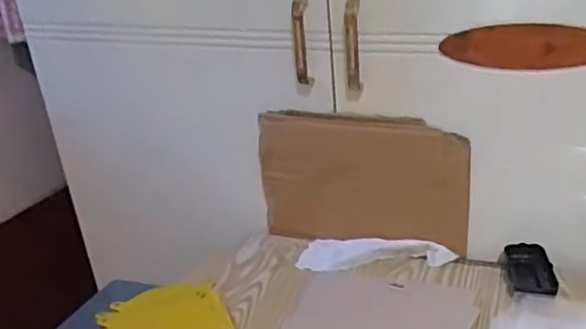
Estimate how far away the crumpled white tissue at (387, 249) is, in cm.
82.5
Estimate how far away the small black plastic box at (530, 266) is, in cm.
78.8
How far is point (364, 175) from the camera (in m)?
0.825
